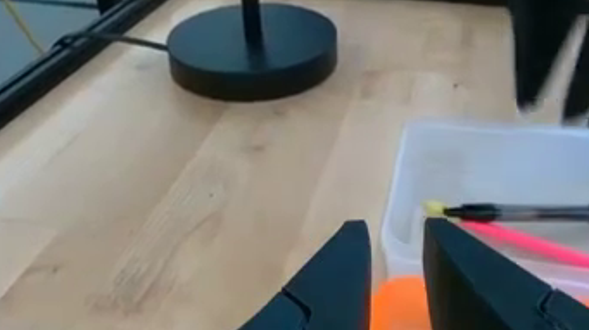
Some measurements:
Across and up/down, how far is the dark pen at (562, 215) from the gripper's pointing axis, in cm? 12.4 cm right; 10.5 cm down.
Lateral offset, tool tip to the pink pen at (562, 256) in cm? 11.3 cm right.
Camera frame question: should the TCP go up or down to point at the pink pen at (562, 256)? Down.
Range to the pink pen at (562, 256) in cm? Around 31.3 cm.
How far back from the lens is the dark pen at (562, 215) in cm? Around 34.1 cm.
